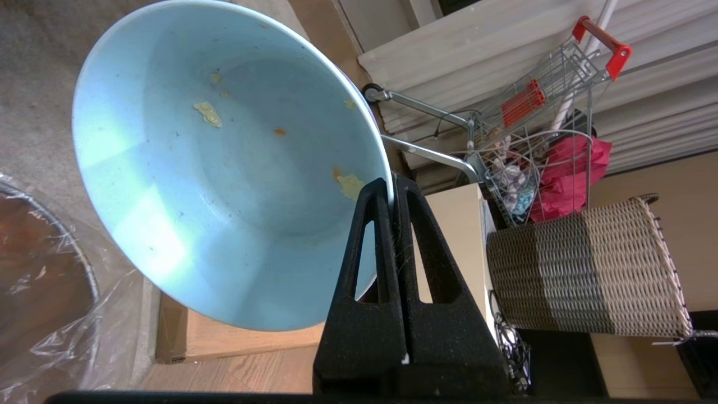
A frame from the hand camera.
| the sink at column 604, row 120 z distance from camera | Can't see any sink. |
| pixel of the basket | column 584, row 270 |
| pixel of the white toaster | Not in frame. |
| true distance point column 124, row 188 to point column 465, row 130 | 134.5 cm. |
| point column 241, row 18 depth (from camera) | 10.6 cm. |
